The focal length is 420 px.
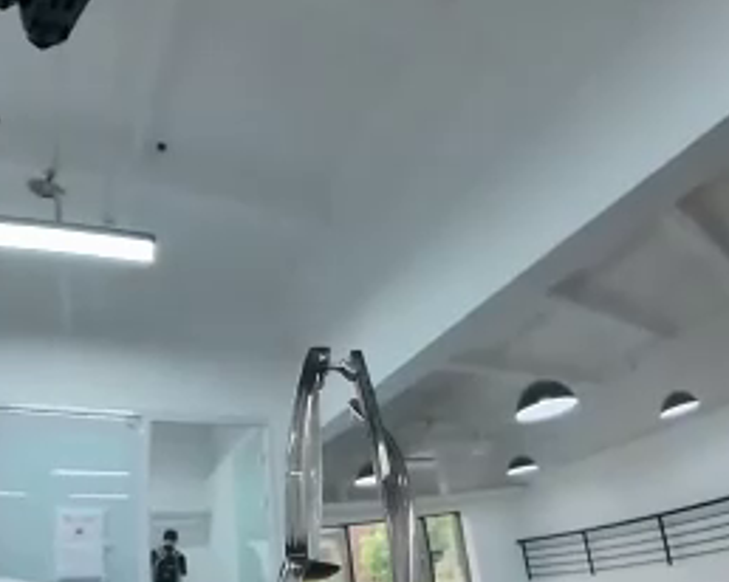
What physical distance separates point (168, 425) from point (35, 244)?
1.592 m

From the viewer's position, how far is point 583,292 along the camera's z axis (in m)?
4.740

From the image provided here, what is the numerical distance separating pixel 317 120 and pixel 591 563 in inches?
310.23

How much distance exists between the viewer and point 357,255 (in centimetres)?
279.3

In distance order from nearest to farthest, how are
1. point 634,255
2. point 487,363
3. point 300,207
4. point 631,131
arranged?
point 631,131
point 300,207
point 634,255
point 487,363

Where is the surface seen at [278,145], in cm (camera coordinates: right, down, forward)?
(-55.4, -95.8, 279.0)

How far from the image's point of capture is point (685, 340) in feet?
18.635

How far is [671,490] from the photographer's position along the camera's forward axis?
534.2 centimetres

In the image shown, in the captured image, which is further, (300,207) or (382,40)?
(300,207)

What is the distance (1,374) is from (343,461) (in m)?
4.670

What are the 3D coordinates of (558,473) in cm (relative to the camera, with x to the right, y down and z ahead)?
(367.7, 330.9, 710.3)

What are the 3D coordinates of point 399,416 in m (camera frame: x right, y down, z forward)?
(0.556, 1.952, 6.457)

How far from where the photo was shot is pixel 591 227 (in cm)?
138.5

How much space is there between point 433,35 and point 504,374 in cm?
449.4

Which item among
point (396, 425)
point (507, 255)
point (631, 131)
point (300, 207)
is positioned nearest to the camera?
point (631, 131)

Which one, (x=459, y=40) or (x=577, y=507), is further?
(x=577, y=507)

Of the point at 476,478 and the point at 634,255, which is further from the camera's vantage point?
the point at 476,478

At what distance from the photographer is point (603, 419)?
6.539 meters

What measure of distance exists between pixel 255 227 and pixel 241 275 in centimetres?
56.4

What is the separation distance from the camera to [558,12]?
1.605 meters

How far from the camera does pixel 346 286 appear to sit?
9.488ft

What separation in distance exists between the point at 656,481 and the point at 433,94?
264.75 inches

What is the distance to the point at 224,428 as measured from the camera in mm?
3115
